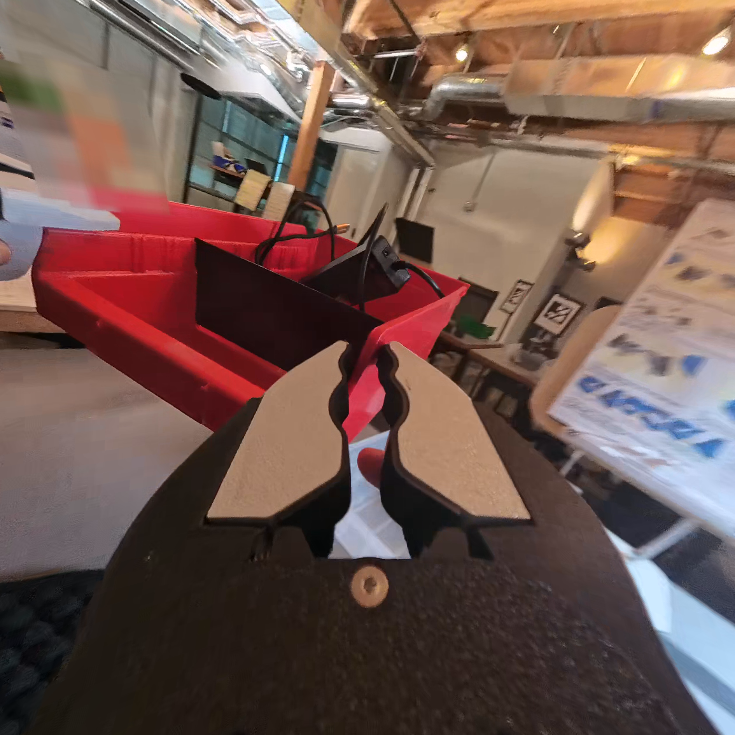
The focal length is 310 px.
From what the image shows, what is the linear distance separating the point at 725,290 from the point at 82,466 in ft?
2.760

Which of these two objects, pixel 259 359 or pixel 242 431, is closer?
pixel 242 431

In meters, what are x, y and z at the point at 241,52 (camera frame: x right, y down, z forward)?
(-1.713, -4.276, 4.246)

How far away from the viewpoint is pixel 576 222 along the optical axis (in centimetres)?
420.3

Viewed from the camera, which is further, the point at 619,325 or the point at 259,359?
the point at 619,325

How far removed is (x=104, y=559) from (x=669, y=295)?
2.472 feet

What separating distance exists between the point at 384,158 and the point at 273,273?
555.8 centimetres

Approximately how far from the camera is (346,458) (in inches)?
3.00

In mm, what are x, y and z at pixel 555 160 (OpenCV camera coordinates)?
(2437, -2686, 4025)

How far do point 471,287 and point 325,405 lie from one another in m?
3.243

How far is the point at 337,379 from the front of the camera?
0.103 m

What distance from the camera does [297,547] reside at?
58 millimetres

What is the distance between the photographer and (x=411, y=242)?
2069mm

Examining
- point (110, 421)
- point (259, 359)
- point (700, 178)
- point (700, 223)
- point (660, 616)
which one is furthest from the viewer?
point (700, 178)

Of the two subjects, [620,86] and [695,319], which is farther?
[620,86]

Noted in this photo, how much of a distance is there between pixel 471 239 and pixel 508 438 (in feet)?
17.181

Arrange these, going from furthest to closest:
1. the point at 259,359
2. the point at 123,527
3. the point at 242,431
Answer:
the point at 123,527
the point at 259,359
the point at 242,431

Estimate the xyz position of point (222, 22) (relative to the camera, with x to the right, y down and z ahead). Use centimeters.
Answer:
(-187.9, -446.2, 404.5)

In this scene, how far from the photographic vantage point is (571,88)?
249.3 centimetres

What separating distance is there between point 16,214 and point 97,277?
0.050m

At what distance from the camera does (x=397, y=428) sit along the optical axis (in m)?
0.084

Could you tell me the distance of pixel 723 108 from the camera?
6.798 ft

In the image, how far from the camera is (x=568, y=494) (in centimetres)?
6.8
